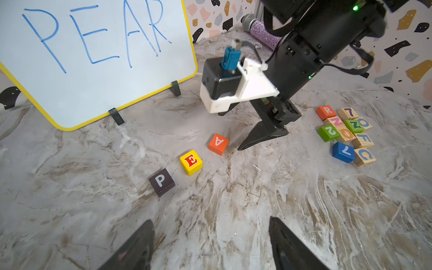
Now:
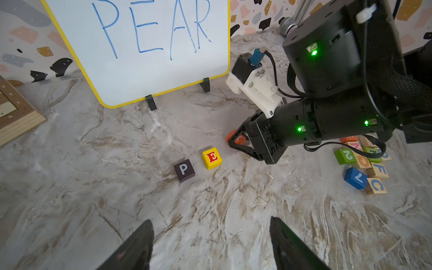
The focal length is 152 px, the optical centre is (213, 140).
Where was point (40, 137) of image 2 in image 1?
out of view
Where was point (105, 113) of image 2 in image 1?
[65, 137]
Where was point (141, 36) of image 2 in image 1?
[91, 45]
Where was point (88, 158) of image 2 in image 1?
[46, 191]
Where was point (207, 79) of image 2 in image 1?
[175, 82]
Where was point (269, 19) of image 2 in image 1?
[231, 19]
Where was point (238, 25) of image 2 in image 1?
[202, 29]
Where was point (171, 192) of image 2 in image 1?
[150, 209]
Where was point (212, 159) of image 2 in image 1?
[191, 163]
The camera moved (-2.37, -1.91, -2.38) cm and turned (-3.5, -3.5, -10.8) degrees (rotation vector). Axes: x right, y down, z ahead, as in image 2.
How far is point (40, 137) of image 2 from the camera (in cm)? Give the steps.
Same point in image 1: out of view, so can't triangulate
Depth ≈ 27.7 cm
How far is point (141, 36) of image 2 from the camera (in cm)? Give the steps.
Same point in image 1: (91, 45)
Lens distortion: small, but non-square pixels can throw off triangulation
Depth ≈ 27.1 cm
